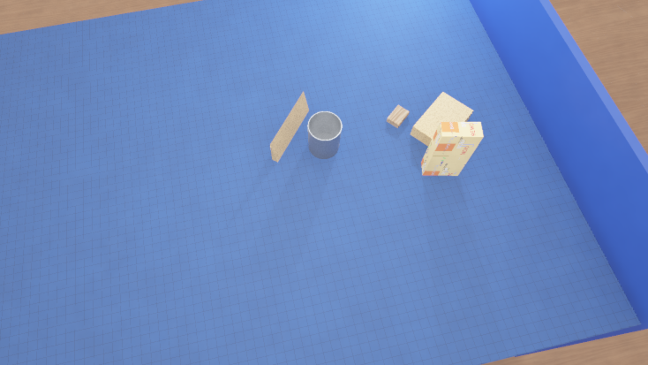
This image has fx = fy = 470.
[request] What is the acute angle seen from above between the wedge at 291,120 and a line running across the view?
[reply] ~64°
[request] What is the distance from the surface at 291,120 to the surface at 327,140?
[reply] ~11.8 cm
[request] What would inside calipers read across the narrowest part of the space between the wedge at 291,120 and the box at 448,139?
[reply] ~29.0 cm
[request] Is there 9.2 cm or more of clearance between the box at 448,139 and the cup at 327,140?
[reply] yep
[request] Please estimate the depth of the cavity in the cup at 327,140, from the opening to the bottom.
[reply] ~8.7 cm
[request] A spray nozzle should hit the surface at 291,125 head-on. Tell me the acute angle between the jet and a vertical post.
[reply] ~78°
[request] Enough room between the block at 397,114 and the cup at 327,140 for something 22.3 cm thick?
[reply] nope
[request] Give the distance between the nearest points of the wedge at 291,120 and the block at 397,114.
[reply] ~18.6 cm
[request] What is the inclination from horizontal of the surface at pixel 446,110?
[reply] ~0°
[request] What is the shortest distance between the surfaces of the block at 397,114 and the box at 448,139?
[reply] ~9.9 cm
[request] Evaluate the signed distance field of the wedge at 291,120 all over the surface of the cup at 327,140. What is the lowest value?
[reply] ~3.9 cm
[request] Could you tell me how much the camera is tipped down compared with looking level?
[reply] ~66°
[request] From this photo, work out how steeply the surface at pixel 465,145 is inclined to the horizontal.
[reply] ~90°
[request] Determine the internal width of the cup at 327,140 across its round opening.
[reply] ~7.0 cm
